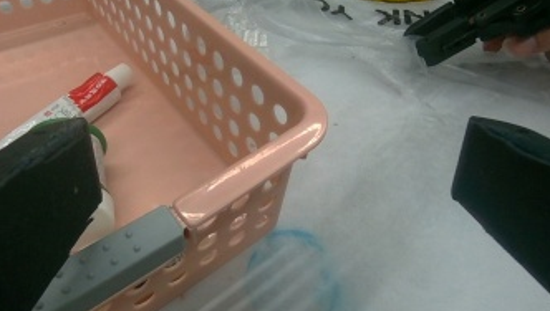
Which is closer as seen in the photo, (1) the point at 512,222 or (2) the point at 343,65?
(1) the point at 512,222

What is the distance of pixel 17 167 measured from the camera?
0.190ft

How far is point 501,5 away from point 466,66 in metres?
0.063

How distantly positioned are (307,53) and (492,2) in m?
0.136

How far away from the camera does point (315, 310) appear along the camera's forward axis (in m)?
0.166

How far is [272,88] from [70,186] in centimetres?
9.0

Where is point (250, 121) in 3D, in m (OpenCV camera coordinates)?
(-0.011, -0.016, 0.168)

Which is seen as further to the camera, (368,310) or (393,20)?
(393,20)

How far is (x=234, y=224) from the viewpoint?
15.1 centimetres

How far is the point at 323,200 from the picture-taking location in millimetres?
205

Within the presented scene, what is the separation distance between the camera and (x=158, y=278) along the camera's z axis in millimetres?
135

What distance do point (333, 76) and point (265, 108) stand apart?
140 millimetres

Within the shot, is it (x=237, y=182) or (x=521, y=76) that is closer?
(x=237, y=182)

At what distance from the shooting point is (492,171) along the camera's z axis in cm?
7.7

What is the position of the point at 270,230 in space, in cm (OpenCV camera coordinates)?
(-0.2, 3.9, 18.7)

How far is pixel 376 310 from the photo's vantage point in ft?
0.554

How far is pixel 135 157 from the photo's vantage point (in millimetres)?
210

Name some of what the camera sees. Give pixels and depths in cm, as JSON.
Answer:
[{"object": "red-and-white tube", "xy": [68, 103], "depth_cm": 21.2}, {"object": "pink basket", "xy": [255, 95], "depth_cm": 15.6}]
